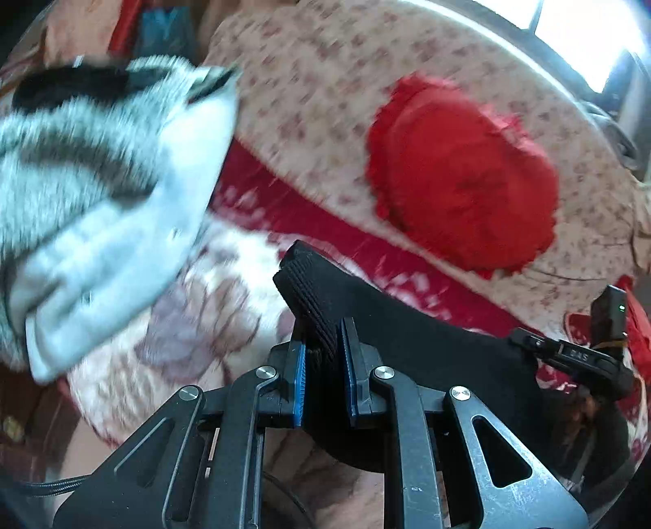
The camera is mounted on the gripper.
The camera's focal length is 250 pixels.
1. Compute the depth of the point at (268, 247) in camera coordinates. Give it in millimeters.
292 millimeters
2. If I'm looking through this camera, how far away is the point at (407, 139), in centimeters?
35.2 centimeters
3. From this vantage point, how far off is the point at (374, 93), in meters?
0.446 meters
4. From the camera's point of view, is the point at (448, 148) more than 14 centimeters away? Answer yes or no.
Yes
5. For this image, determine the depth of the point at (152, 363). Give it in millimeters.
174 millimeters
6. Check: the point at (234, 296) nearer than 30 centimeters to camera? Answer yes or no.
Yes
